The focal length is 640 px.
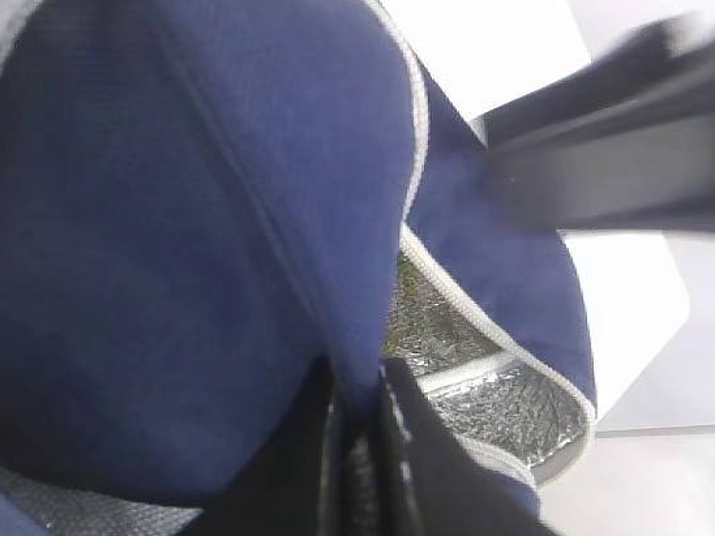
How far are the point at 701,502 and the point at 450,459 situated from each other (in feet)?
3.25

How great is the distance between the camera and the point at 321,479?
0.08 m

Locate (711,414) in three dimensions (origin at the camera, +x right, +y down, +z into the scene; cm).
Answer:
(47.4, 19.5, 88.7)

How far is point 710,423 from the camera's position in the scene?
2.924ft

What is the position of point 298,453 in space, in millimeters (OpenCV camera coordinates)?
(-8, 24, 85)

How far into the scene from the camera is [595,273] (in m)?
0.66

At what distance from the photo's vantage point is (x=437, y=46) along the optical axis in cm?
56.0

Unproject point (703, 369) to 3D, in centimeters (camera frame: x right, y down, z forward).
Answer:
(46.0, 13.4, 87.7)

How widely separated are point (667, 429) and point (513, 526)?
3.223 feet

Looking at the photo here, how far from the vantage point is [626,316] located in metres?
0.68

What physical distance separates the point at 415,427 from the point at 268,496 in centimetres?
2.5

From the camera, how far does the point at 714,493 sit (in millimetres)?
898

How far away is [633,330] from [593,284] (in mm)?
77

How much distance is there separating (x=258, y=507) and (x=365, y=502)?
2.7cm

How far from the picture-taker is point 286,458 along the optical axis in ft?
0.27

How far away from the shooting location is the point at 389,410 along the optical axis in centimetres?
9.7

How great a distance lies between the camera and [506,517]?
71mm
